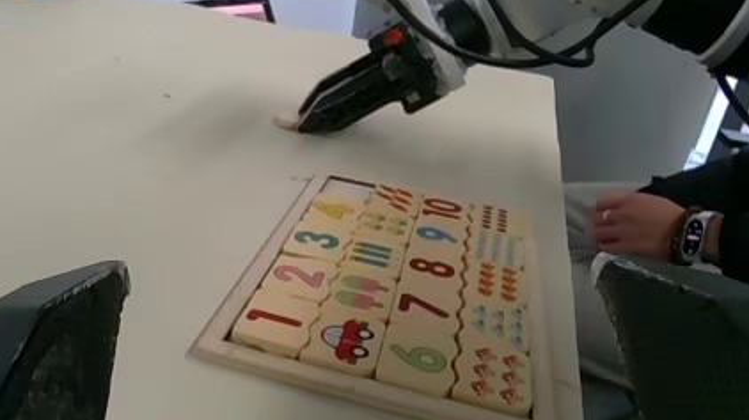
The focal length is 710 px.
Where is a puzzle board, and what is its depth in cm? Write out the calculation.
Position in the image: (391, 296)
Opposite edges: (254, 260), (544, 334)
Apparent size = sqrt((544 - 254)^2 + (334 - 260)^2) = 299 px
Physical size ≈ 13.1 cm
Depth = focal length * physical size / apparent size = 710 * 13.1 / 299 = 31.1 cm
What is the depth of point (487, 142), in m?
0.532
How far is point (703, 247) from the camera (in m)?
0.861
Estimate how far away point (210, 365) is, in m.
0.258
